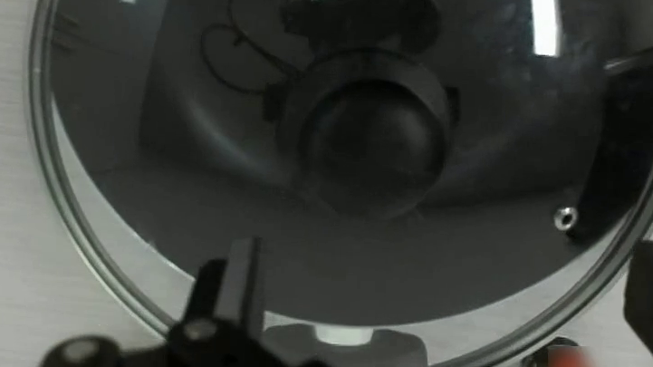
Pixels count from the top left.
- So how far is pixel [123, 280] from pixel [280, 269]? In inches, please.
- 2.7 inches
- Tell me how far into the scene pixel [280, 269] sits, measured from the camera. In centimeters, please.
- 29.9 centimeters
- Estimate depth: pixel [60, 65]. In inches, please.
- 10.5 inches
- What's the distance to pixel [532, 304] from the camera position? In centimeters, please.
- 28.2 centimeters
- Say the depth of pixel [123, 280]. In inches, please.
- 11.3 inches
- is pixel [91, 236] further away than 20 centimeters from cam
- yes
